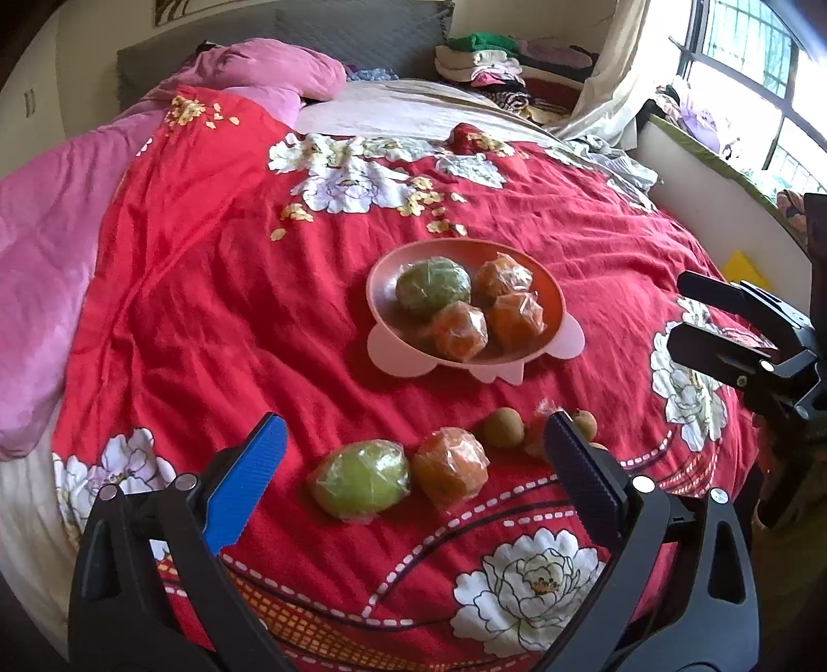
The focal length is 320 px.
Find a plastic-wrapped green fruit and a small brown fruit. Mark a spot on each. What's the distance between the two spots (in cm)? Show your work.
Plastic-wrapped green fruit: pixel (432, 283), depth: about 22.2 cm
Small brown fruit: pixel (504, 430), depth: about 17.9 cm
Difference in the image plane: about 10.1 cm
Depth difference = 22.2 - 17.9 = 4.3 cm
Distance = sqrt(difference in the image plane^2 + depth difference^2) = sqrt(10.1^2 + 4.3^2) = 11.0 cm
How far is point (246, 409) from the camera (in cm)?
16.7
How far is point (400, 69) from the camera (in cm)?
145.5
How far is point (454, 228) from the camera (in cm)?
30.5
